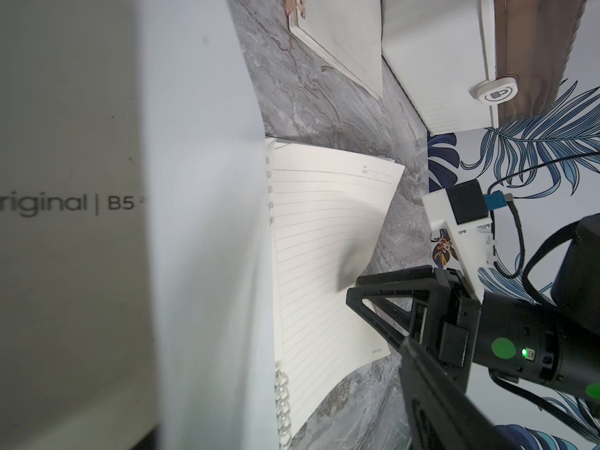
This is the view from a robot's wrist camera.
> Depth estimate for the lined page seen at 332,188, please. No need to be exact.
The camera is separated from the lined page seen at 332,188 by 242 mm.
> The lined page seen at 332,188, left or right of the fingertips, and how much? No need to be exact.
The side-to-side move that centers the gripper on the lined page seen at 332,188 is 6 mm to the right.
